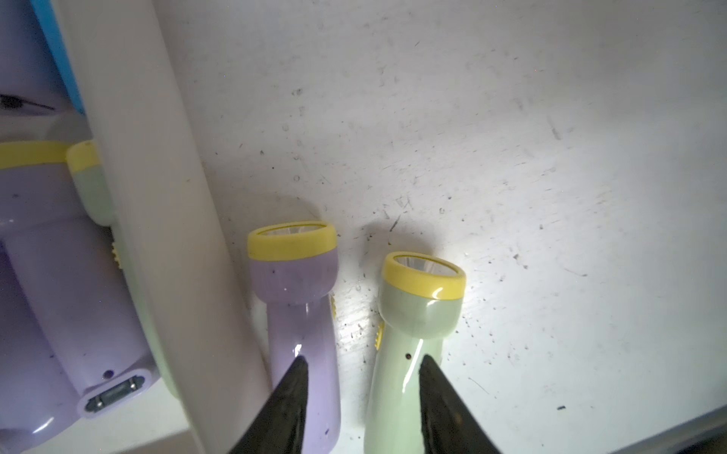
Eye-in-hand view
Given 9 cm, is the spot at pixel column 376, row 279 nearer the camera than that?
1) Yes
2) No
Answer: 2)
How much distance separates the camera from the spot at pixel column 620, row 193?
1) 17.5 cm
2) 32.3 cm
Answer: 1)
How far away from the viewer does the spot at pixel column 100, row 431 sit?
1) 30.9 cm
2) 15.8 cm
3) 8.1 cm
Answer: 2)
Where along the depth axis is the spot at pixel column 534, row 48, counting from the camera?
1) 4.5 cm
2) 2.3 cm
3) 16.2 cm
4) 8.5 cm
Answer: 3)
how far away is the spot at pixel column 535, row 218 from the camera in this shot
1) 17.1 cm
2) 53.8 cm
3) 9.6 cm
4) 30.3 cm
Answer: 1)
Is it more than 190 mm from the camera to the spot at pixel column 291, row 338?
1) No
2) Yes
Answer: 1)
